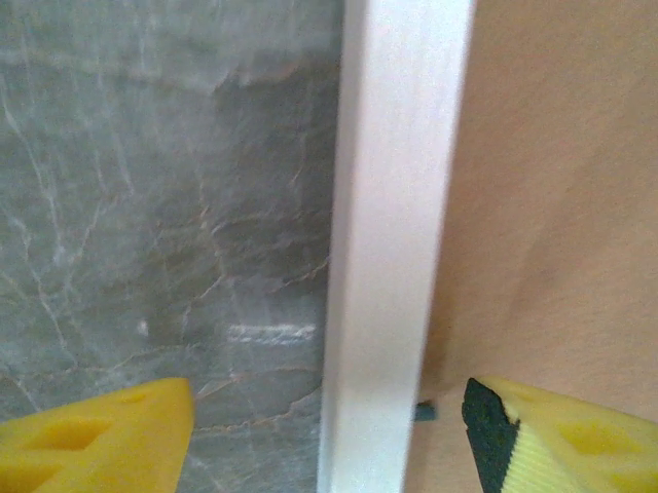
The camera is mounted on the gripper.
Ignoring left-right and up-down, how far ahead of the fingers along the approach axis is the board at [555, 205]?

Around 3.4 cm forward.

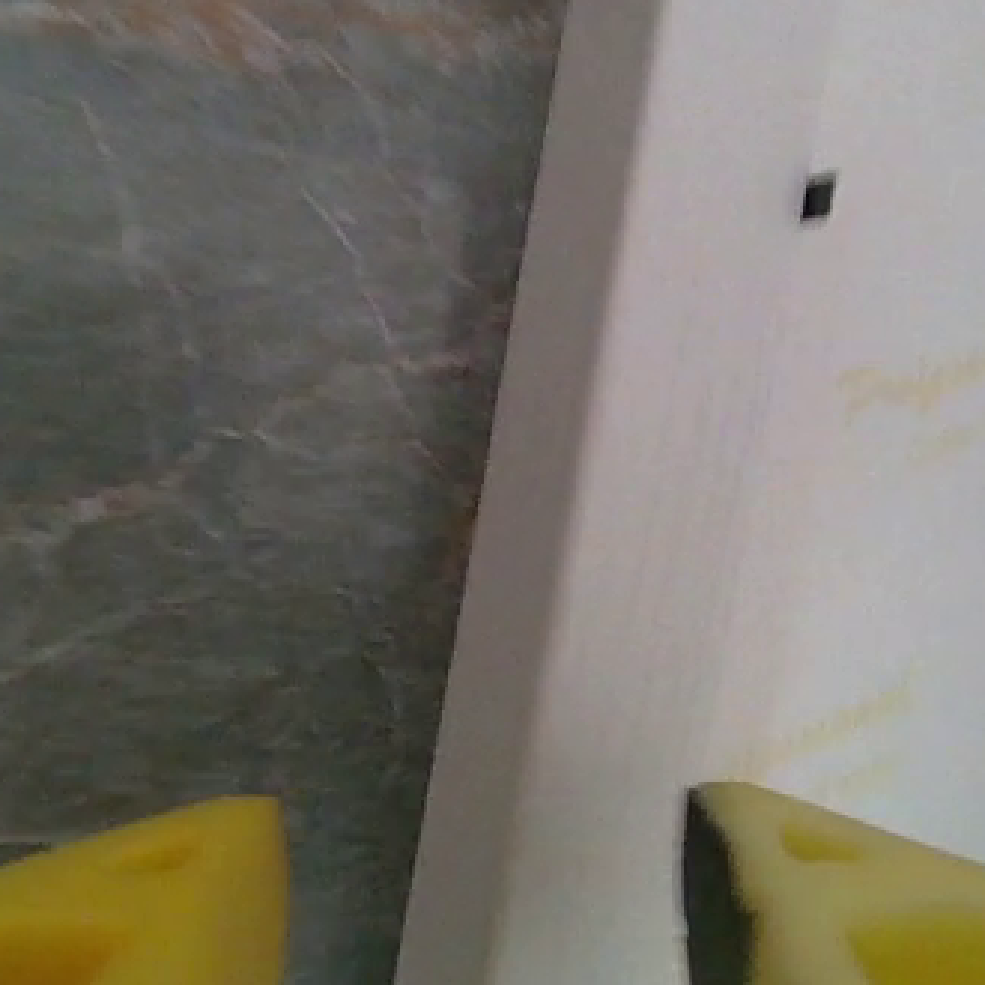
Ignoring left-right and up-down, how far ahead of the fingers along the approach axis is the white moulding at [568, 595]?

Around 1.9 cm forward.

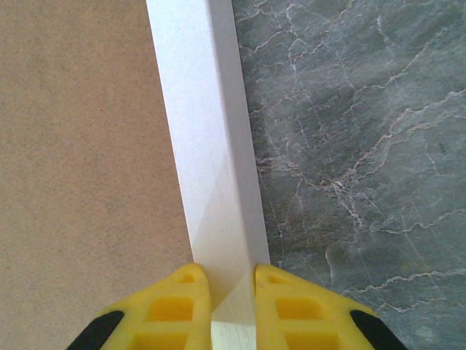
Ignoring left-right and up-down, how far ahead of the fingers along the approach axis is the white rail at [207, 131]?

Around 1.0 cm forward.

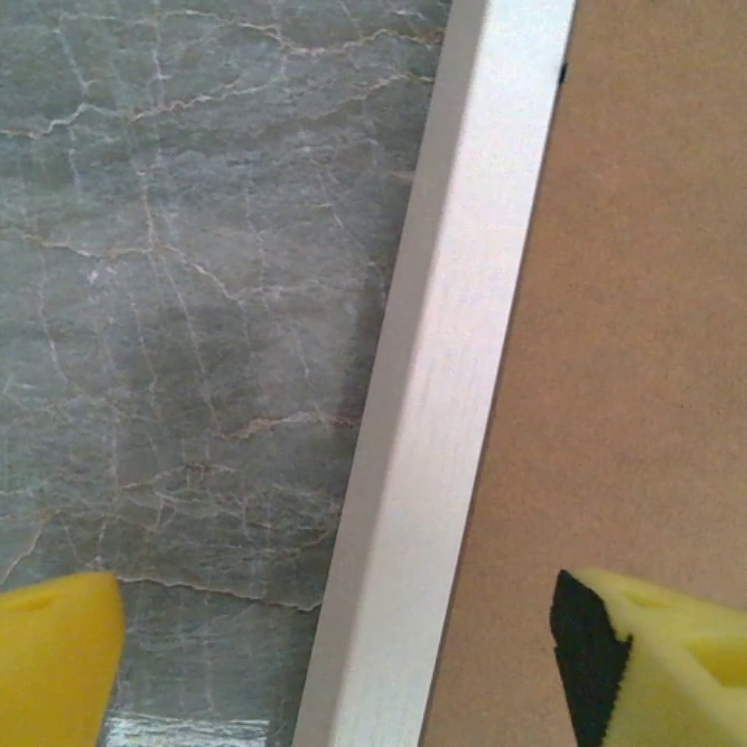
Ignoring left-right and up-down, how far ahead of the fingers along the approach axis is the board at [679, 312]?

Around 7.2 cm forward.

